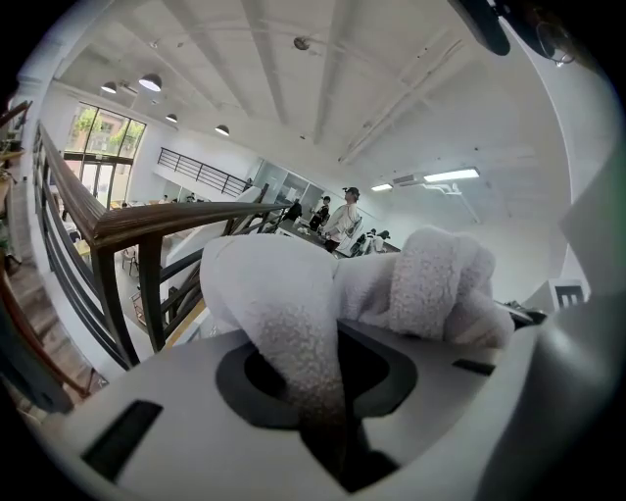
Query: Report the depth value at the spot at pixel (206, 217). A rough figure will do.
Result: 46 centimeters.
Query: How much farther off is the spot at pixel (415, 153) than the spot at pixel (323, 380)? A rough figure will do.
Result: 249 centimeters.
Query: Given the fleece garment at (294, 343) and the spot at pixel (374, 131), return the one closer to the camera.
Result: The fleece garment at (294, 343).
